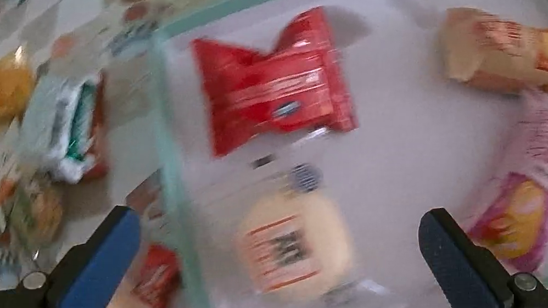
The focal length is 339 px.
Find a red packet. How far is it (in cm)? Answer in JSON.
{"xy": [271, 86], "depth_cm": 17.8}
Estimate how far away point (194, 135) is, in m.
0.216
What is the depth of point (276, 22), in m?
0.235
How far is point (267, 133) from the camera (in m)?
0.207
